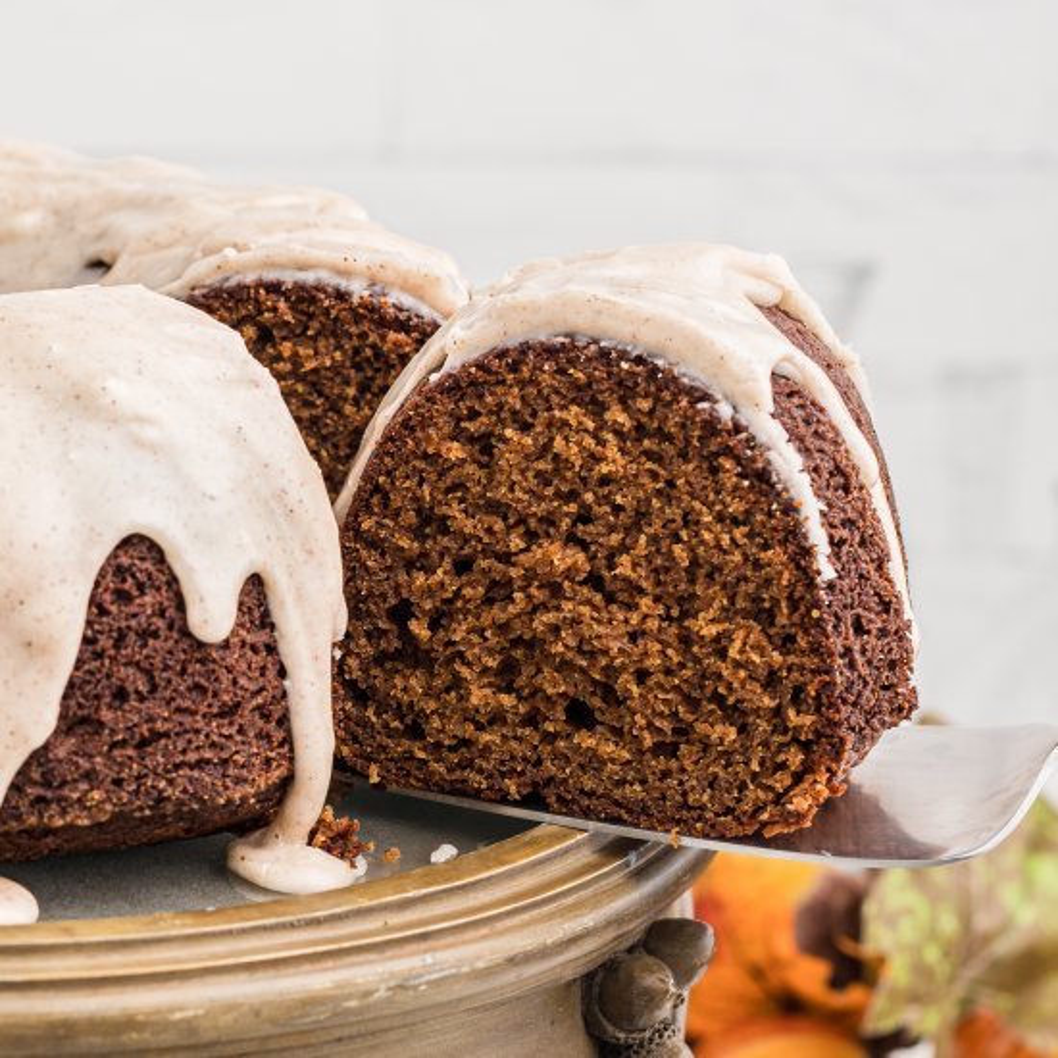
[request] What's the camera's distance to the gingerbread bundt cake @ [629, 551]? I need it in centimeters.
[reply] Approximately 43.2 cm
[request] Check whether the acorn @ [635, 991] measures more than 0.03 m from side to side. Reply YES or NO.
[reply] NO
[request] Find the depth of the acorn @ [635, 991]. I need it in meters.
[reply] Approximately 0.419 m
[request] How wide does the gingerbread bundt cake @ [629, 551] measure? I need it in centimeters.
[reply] Approximately 9.1 cm
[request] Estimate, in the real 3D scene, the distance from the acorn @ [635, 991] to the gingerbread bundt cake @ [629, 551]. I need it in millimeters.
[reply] Approximately 67 mm
